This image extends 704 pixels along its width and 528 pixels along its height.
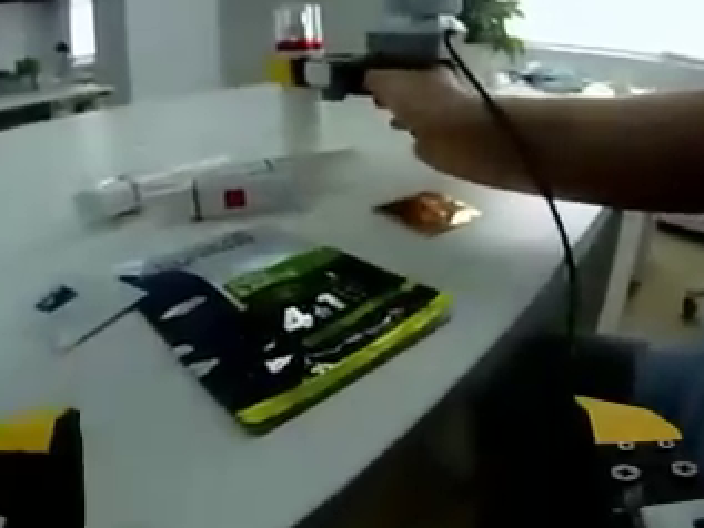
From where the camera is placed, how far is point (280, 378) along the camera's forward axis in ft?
0.589

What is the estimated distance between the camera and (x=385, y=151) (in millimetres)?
528

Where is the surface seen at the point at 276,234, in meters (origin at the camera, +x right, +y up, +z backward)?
(-0.050, 0.020, -0.311)

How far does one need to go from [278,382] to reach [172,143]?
0.522m

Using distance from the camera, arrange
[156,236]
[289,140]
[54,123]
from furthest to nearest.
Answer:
[54,123] → [289,140] → [156,236]

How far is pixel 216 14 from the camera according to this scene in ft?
9.140

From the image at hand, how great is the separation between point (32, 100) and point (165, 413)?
2901 millimetres

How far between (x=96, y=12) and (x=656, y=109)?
3466 mm

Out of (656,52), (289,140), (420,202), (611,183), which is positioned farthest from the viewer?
(656,52)

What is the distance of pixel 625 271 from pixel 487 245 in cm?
92.8

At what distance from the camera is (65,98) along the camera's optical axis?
224.5 cm

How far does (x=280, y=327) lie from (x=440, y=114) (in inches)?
7.88

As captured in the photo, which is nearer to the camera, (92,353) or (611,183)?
(92,353)

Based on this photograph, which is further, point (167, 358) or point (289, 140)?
point (289, 140)

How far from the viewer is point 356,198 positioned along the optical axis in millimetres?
381

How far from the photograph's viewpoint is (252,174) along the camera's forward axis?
0.348 metres

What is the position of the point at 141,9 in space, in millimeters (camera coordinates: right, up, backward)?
(-1306, 1551, -2396)

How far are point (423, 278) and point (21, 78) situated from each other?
4048 mm

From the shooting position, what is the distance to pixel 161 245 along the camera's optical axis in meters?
0.296

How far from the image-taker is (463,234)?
0.311 m

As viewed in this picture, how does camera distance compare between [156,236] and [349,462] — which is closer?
[349,462]

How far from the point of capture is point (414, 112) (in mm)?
336

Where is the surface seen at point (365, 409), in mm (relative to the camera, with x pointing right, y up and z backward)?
(5, -54, -168)
